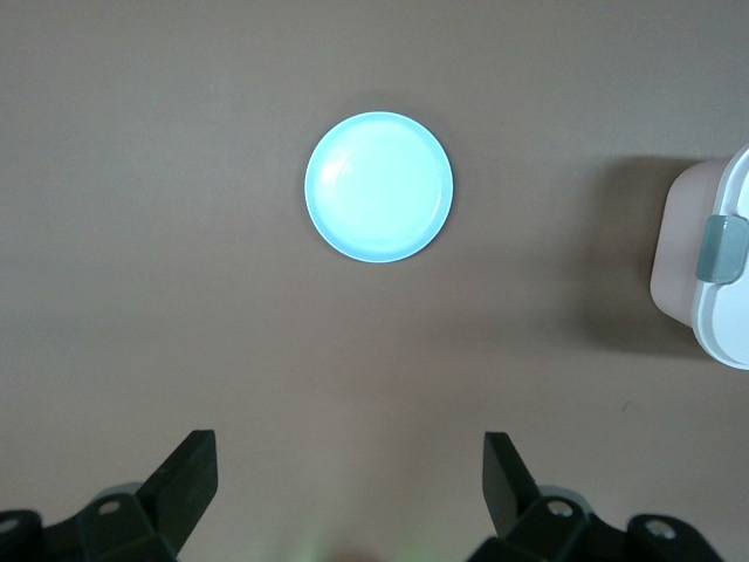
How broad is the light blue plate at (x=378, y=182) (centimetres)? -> Somewhere near 18.4 centimetres.
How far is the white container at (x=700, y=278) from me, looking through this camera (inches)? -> Estimated at 17.5 inches.
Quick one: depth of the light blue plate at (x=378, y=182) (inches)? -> Depth: 22.7 inches.
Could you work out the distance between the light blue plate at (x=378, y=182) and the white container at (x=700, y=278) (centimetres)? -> Looks like 36.6 centimetres.
